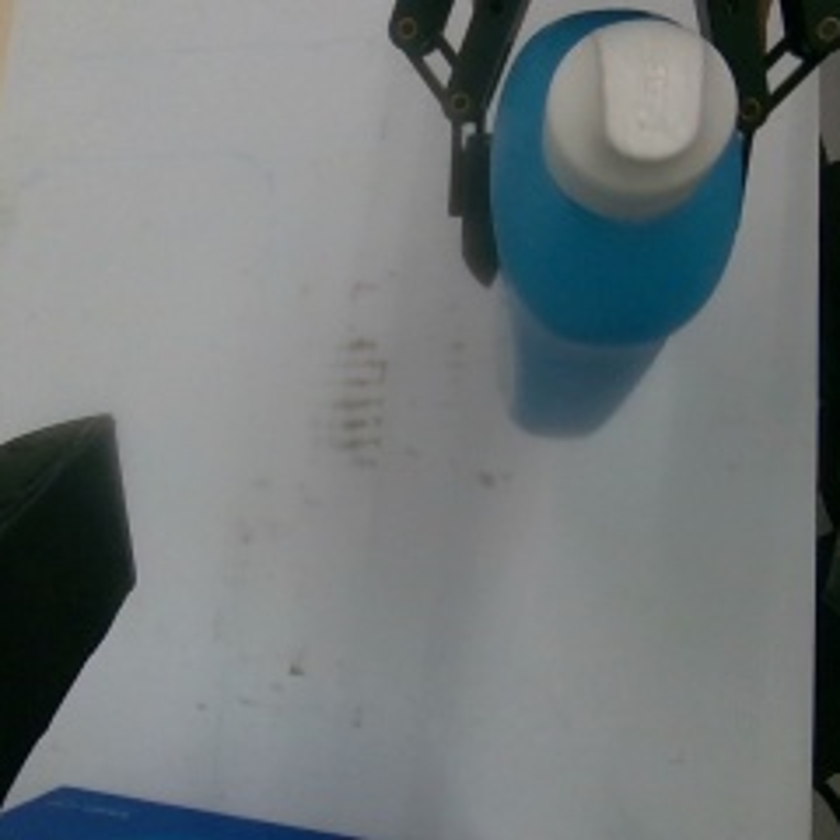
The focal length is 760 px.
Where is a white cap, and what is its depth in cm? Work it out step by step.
Location: (642, 96)
Edges: (553, 77), (716, 158)
Apparent size = sqrt((716 - 553)^2 + (158 - 77)^2) = 182 px
Physical size ≈ 3.3 cm
Distance from the camera = focal length * physical size / apparent size = 760 * 3.3 / 182 = 13.8 cm
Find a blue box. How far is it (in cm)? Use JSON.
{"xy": [64, 806], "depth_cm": 39.1}
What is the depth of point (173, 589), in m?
0.427
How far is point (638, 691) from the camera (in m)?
0.374
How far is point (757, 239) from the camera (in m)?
0.398
